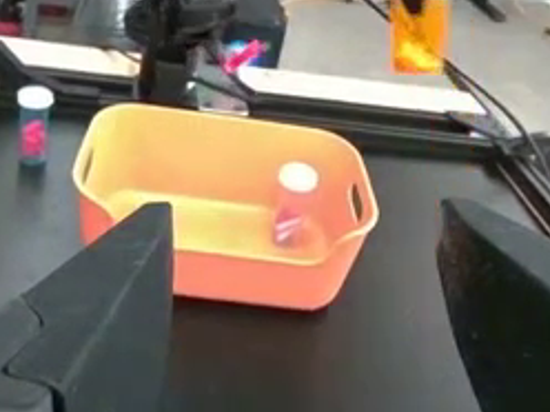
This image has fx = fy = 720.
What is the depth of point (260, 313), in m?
0.484
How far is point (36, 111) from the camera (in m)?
0.588
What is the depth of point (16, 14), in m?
2.060
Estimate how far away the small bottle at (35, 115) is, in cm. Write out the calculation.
True size ≈ 6.5 cm
Edges: (35, 87), (35, 165)
Size in the image = 165 - 87 = 78 px
Depth = focal length * true size / size in the image = 720 * 6.5 / 78 = 60.0 cm
